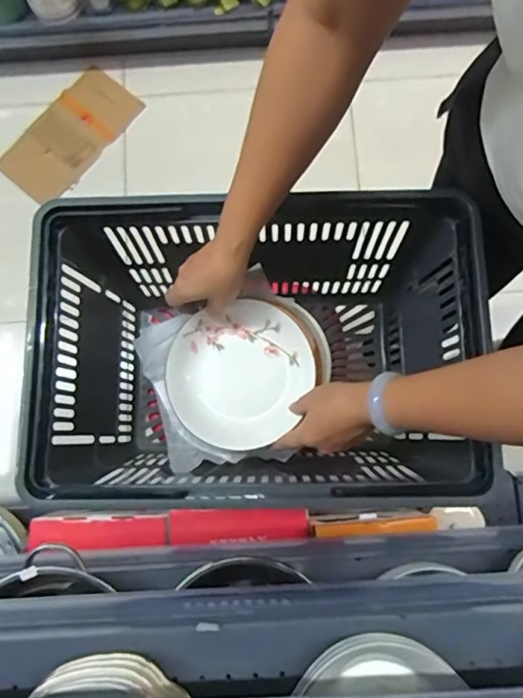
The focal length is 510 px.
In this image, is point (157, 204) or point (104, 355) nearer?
point (157, 204)

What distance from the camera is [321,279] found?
2.343 ft

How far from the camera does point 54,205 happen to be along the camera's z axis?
1.764ft

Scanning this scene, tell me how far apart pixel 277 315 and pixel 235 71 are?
1.043 m

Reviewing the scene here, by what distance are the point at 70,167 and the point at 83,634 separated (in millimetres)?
1111

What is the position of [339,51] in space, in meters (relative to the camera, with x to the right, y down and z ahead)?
(0.059, -0.227, 0.390)

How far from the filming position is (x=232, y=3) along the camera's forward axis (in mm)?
1178

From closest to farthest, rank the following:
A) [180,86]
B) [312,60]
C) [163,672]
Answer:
[312,60] < [163,672] < [180,86]

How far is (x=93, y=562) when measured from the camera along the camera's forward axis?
2.278 feet

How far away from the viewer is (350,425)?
1.628 ft

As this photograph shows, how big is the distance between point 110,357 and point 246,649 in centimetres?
38.4

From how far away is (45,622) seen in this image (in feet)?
1.627

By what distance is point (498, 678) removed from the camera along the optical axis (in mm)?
468

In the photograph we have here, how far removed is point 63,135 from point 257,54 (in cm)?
51.2

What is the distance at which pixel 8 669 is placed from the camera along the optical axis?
47.3 centimetres

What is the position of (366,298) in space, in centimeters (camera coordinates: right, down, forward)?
(15.5, -7.4, 75.3)

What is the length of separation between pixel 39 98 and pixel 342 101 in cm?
119.7

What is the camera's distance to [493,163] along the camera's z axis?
1.462 feet

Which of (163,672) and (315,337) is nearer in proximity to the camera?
(163,672)

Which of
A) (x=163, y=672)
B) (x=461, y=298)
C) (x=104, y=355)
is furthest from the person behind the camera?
(x=104, y=355)

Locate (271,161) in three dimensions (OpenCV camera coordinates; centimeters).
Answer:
(0.9, -16.8, 45.9)

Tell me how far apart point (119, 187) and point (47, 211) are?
86.4 centimetres

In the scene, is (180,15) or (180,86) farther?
(180,86)
